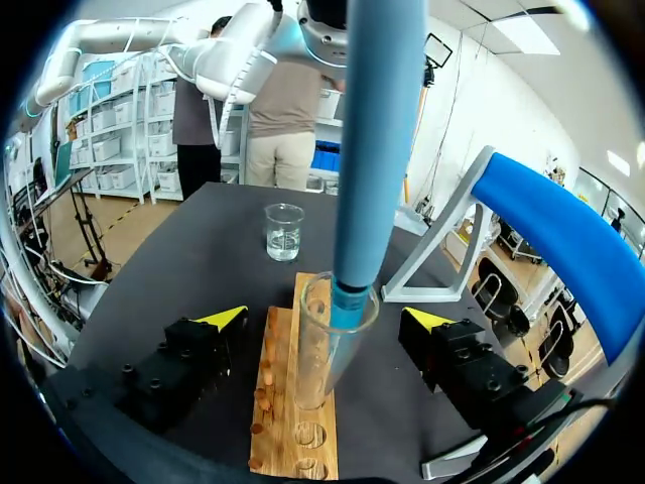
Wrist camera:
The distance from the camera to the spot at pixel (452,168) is 2.24 m.
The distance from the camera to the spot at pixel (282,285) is 0.32 m.
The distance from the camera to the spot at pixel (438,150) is 2.09 m.
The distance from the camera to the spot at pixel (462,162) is 2.19 m.
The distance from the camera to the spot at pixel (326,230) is 0.48 m.
